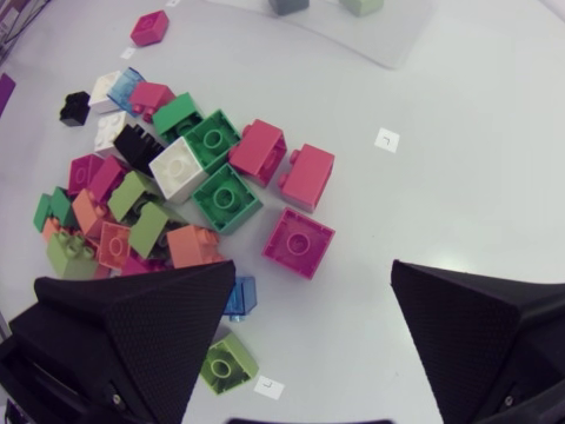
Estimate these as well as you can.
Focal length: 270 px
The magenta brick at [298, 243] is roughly 3.1 cm across.
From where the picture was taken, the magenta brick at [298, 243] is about 15.4 cm away.
